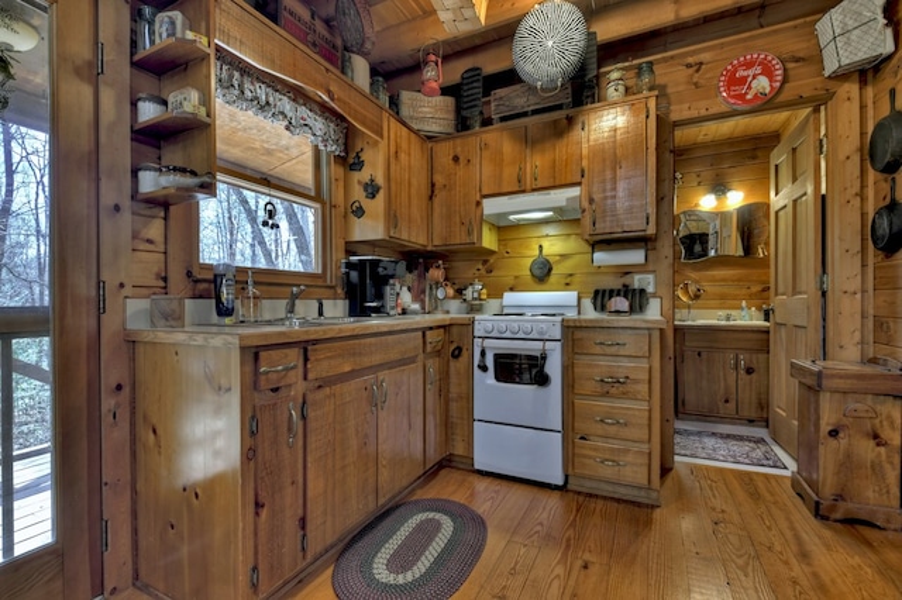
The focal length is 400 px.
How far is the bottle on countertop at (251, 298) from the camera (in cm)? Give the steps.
Edge pixels: (248, 269), (251, 322)
True size ≈ 24.8 cm
Apparent size = √((251 - 248)² + (322 - 269)²) = 53 px
Depth = focal length · true size / apparent size = 400 · 24.8 / 53 = 187.2 cm
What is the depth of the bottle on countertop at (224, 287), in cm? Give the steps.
Edge pixels: (223, 262), (224, 318)
True size ≈ 23.3 cm
Apparent size = √((224 - 223)² + (318 - 262)²) = 56 px
Depth = focal length · true size / apparent size = 400 · 23.3 / 56 = 166.4 cm
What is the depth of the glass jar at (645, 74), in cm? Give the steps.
Edge pixels: (645, 61), (644, 92)
True size ≈ 19.2 cm
Apparent size = √((645 - 644)² + (92 - 61)²) = 31 px
Depth = focal length · true size / apparent size = 400 · 19.2 / 31 = 247.7 cm
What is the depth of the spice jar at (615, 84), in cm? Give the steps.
Edge pixels: (615, 68), (615, 100)
True size ≈ 19.5 cm
Apparent size = 100 - 68 = 32 px
Depth = focal length · true size / apparent size = 400 · 19.5 / 32 = 243.8 cm
